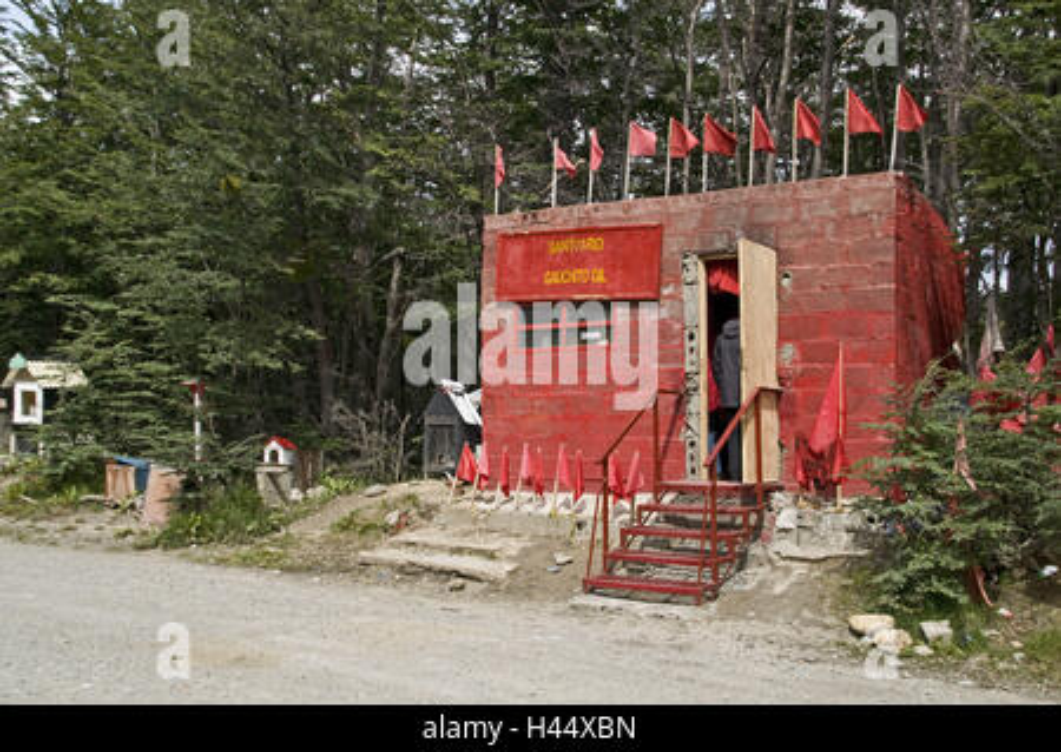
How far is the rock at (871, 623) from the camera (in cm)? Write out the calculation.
Edges: (847, 626), (895, 622)
True size ≈ 37.7 cm
Size in pixels = √((895 - 847)² + (626 - 622)²) = 48 px
Focal length ≈ 900 px
Depth = focal length · true size / size in pixels = 900 · 37.7 / 48 = 706.9 cm
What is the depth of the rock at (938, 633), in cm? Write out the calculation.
Edges: (920, 631), (953, 632)
True size ≈ 25.2 cm
Size in pixels = √((953 - 920)² + (632 - 631)²) = 33 px
Depth = focal length · true size / size in pixels = 900 · 25.2 / 33 = 687.3 cm
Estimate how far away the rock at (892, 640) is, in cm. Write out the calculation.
Edges: (872, 639), (912, 643)
True size ≈ 30.9 cm
Size in pixels = √((912 - 872)² + (643 - 639)²) = 40 px
Depth = focal length · true size / size in pixels = 900 · 30.9 / 40 = 695.2 cm
